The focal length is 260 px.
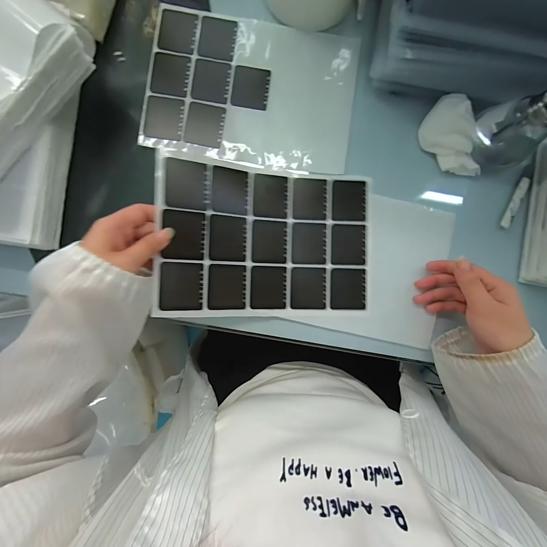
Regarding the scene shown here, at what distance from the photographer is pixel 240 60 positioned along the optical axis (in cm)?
35.4

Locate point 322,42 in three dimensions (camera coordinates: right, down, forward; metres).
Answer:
(0.069, -0.321, 0.368)

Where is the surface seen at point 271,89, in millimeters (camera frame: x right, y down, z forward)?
(-3, -248, 356)

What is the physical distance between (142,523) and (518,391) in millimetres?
338

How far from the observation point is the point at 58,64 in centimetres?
26.6

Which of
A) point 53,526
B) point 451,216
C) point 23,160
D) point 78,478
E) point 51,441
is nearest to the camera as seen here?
point 53,526

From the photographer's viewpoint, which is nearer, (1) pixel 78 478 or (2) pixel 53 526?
(2) pixel 53 526

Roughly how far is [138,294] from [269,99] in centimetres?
30.1

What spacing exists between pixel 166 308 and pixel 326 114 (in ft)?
1.08

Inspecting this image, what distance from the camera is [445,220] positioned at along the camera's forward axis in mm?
350

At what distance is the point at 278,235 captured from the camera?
347 mm

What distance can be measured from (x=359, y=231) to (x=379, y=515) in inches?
11.26

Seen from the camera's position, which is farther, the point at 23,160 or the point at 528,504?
the point at 23,160

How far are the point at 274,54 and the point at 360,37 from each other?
12.5cm

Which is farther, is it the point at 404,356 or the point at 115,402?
the point at 115,402

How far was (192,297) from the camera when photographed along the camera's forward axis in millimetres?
311

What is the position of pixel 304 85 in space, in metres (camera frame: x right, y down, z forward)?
(0.043, -0.258, 0.362)

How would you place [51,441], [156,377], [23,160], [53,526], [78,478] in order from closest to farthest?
[53,526], [78,478], [51,441], [23,160], [156,377]

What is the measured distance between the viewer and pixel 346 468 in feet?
0.72

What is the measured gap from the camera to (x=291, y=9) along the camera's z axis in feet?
1.22

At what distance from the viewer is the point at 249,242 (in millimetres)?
336

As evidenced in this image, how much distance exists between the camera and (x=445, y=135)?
343 millimetres

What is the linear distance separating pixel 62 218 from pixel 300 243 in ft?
1.00
